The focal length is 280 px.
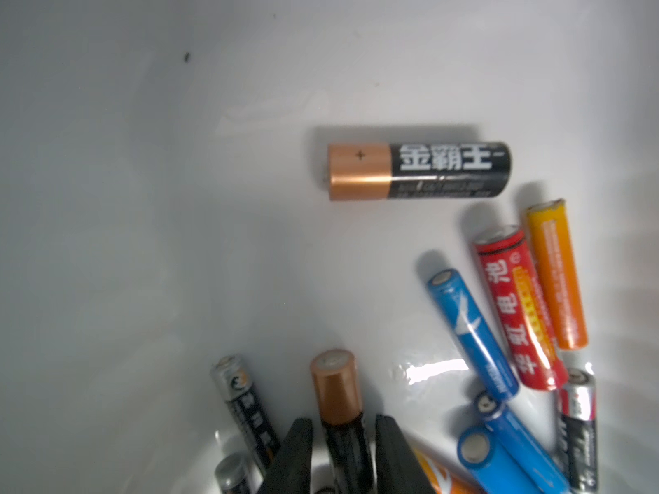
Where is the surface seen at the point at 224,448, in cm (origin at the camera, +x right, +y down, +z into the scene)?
(-3.4, 6.2, 9.0)

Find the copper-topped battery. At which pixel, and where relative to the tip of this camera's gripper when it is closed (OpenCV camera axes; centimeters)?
[337, 394], offset (-0.3, -1.5, -1.3)

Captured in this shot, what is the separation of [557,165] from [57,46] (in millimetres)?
138

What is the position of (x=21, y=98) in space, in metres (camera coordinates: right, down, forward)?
(-0.080, -0.036, 0.079)

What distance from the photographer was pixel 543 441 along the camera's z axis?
0.091 m

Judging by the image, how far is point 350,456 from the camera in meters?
0.081

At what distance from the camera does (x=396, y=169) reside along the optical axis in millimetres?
69

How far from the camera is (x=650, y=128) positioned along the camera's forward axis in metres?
0.077

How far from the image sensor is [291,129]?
0.257 feet

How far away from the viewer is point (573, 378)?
8.5 centimetres

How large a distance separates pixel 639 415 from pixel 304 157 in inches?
5.62

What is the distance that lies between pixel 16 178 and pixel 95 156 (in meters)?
0.022

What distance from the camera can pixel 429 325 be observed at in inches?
3.36

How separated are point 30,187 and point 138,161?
0.031 metres

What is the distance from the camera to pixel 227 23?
7.6cm
